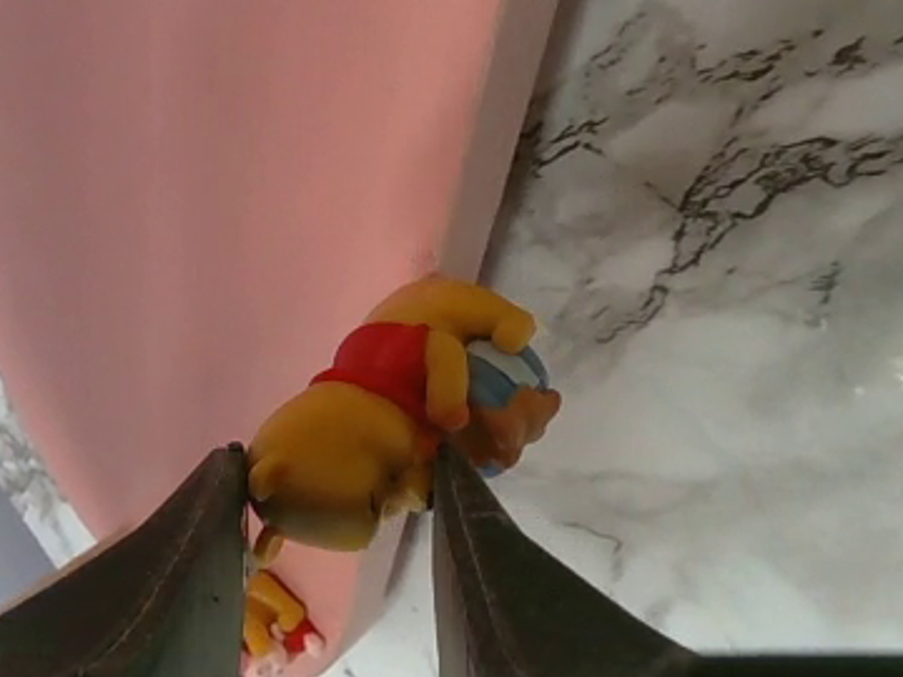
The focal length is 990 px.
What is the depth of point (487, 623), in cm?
8.2
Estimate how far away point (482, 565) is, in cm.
9.6
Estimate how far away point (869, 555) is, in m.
0.174
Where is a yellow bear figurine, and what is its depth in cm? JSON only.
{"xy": [342, 460], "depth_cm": 13.4}
